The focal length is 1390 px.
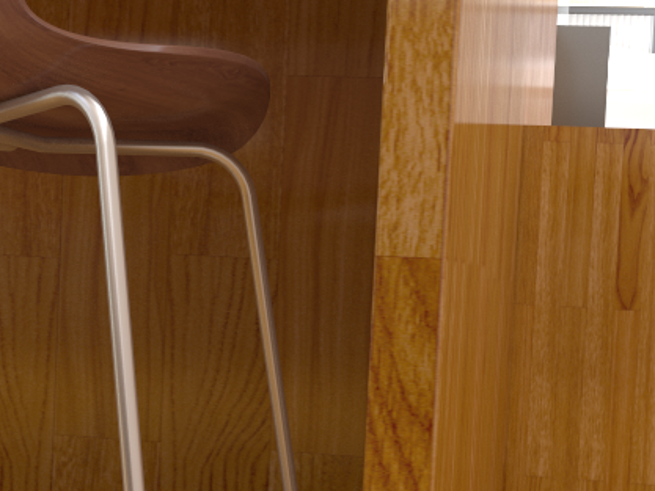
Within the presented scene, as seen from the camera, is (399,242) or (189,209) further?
(189,209)

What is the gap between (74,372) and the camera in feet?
4.82

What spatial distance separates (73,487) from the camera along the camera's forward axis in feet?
4.81

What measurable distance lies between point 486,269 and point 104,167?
42 cm

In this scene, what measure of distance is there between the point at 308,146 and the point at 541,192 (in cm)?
24

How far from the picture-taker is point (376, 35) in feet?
4.62

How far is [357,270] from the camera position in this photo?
1404 millimetres

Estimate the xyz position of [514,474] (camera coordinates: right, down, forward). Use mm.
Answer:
(191, 234, 1401)

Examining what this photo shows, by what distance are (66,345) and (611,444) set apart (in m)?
0.57

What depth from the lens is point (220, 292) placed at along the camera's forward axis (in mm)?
1436

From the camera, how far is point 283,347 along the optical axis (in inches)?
55.9

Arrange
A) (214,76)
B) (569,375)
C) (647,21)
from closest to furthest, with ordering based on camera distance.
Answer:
1. (214,76)
2. (569,375)
3. (647,21)

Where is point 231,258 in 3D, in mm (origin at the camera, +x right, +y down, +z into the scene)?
(-97, 14, 1435)

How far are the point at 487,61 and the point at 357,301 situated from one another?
0.38 metres

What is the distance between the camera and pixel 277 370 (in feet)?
3.68

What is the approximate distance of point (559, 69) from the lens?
3.90m

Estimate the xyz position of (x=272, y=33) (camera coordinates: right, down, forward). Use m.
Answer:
(-0.05, -0.21, 1.43)

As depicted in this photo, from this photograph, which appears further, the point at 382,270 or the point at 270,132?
the point at 270,132

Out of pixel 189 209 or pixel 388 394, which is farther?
pixel 189 209

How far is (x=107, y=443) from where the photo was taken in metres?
1.46

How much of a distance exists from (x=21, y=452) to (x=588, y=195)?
650 millimetres

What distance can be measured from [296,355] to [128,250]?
0.21 metres

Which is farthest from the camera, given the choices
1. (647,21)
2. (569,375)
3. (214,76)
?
(647,21)
